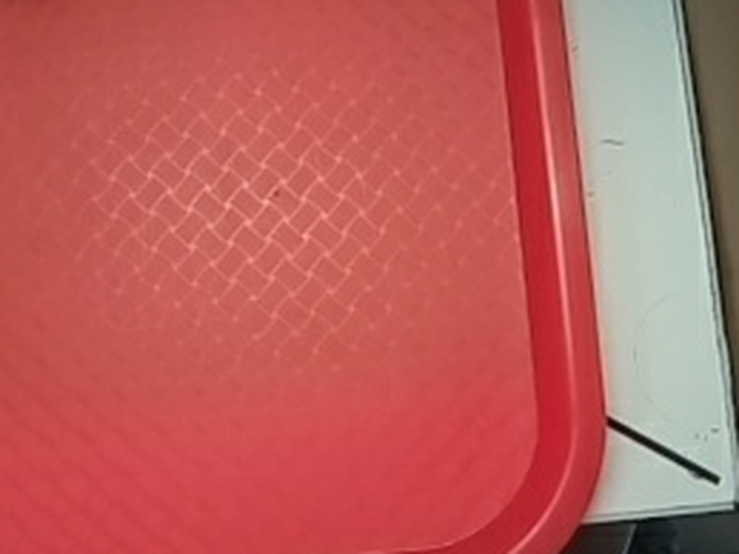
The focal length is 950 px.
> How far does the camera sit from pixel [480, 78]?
The camera is 297 mm from pixel [480, 78].
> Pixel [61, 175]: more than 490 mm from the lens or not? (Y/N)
N
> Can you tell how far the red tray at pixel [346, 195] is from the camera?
It's 293 mm away.
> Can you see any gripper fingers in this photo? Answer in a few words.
No, none are visible.
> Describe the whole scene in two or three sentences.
A red plastic tray with a raised rim and a woven-looking texture fills most of the view. It rests on a pale, flat surface with a few dark marks, and a thin black stick-like object pokes out from beside the tray at the lower right.
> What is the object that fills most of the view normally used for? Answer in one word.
Carrying
